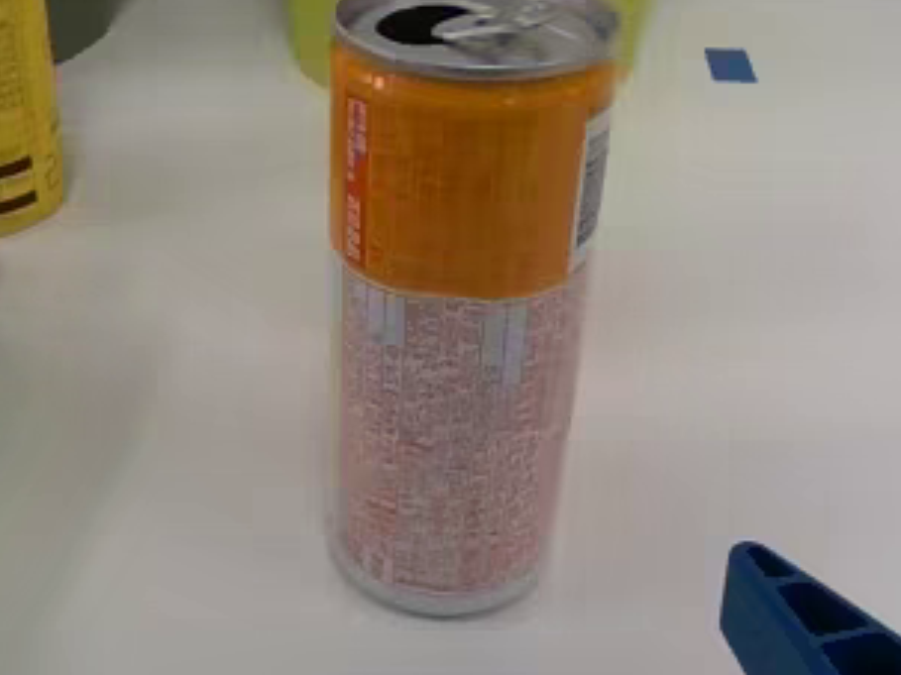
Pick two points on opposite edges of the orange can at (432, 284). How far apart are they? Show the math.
True size ≈ 4.7 cm
Opposite edges: (339, 279), (585, 293)
Apparent size = sqrt((585 - 339)^2 + (293 - 279)^2) = 246 px
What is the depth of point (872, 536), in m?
0.281
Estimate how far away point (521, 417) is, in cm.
23.0
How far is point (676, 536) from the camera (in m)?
0.283
